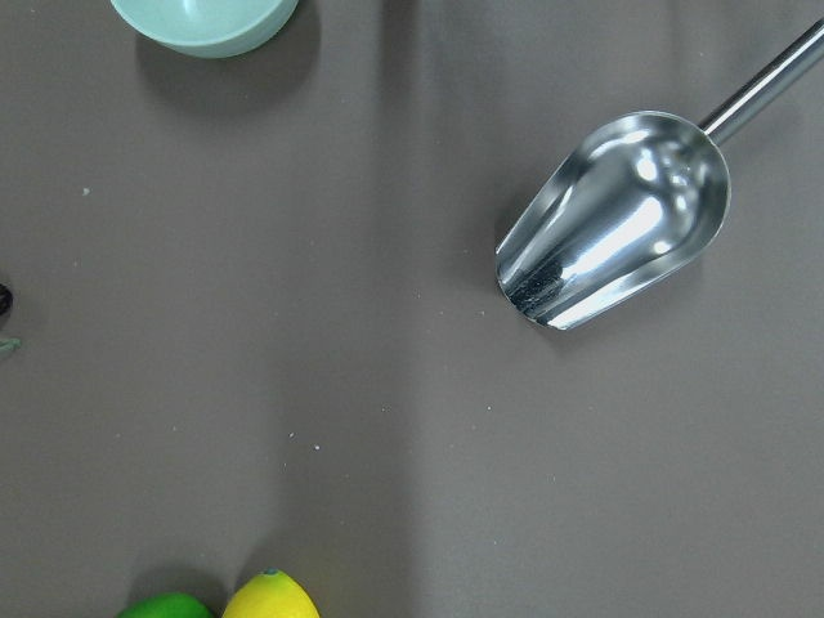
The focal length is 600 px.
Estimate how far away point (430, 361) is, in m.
0.40
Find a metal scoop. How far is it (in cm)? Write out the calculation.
Pixel: (627, 211)
Opposite edges: (638, 113), (711, 240)
Span in the image = sqrt((711 - 638)**2 + (240 - 113)**2) = 146 px
Actual span ~ 8.9 cm
Depth = focal length * actual span / span in the image = 600 * 8.9 / 146 = 36.6 cm
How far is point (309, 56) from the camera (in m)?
0.42
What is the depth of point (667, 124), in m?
0.36
